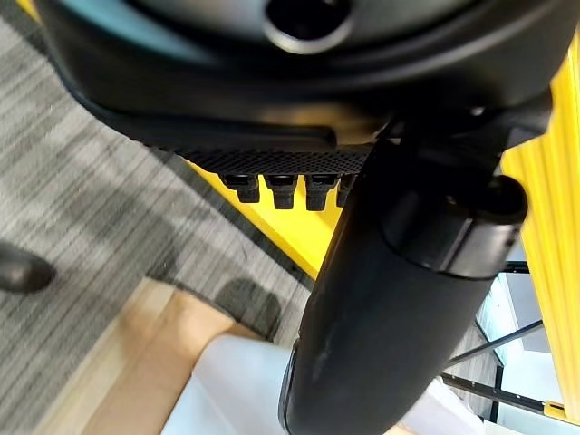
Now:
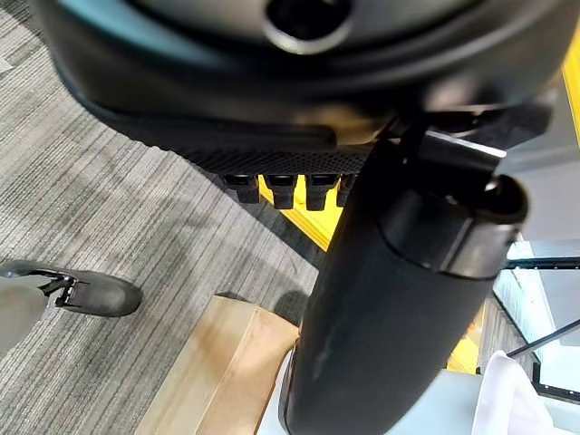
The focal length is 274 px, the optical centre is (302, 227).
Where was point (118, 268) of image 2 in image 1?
[28, 240]
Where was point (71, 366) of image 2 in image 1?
out of view
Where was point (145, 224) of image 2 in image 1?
[65, 193]
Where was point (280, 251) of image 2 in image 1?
[229, 235]
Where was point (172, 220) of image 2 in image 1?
[99, 191]
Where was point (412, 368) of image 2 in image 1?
on the gripper
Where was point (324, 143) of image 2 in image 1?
on the gripper
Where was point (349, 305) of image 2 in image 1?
on the gripper
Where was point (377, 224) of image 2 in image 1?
on the gripper
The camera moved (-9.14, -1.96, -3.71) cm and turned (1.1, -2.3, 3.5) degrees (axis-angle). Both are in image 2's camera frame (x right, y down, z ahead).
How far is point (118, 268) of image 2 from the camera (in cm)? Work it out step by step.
Same point in image 1: (28, 240)
Lens distortion: small
Without the rotation = (28, 240) rotated by (-1.1, 2.3, -3.5) degrees = (50, 260)
Parallax in x = 50 − 118 = -68 px
Pixels from centre = 50 − 302 = -252 px
Depth = (focal length × move right − pixels from centre × move ahead) ÷ parallax = (274 × (-9.14) − (-252) × (-3.71)) ÷ (-68) = (-2504.36 − 934.92) ÷ (-68) = -3439.28 ÷ (-68) = 50.6 cm
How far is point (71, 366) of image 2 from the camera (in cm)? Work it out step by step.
Same point in image 1: out of view, so can't triangulate
Depth by eye ≈ 44.4 cm
